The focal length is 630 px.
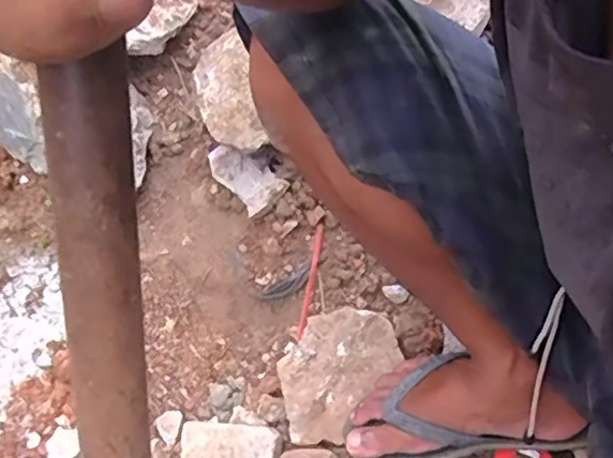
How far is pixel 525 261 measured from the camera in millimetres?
477

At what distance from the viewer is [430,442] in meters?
0.61

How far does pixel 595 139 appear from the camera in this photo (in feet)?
0.77

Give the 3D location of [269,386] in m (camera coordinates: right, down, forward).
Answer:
(-0.043, 0.185, 0.743)

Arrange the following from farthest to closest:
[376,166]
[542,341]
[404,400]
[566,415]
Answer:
[404,400]
[566,415]
[542,341]
[376,166]

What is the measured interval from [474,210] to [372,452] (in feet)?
0.95

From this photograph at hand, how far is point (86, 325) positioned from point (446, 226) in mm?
335

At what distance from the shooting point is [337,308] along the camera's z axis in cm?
74.9

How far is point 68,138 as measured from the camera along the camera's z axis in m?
0.16

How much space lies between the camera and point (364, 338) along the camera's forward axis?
72.5 centimetres

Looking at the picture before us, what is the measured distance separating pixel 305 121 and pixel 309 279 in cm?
31.8

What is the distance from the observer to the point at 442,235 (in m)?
0.47

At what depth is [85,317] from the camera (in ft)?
0.58

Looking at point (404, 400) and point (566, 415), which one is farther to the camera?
point (404, 400)

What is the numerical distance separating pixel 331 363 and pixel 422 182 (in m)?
0.33

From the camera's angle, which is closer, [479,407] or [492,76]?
[492,76]

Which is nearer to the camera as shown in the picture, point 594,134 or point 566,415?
point 594,134

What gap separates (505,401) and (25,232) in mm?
615

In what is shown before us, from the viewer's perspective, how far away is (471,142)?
1.526 feet

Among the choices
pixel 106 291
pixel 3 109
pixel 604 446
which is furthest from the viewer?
pixel 3 109

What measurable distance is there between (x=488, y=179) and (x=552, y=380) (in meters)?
0.19

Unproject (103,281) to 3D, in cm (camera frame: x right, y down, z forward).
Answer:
(-5.5, 1.4, 17.1)

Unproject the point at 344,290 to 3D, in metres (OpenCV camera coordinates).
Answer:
(0.045, 0.073, 0.755)
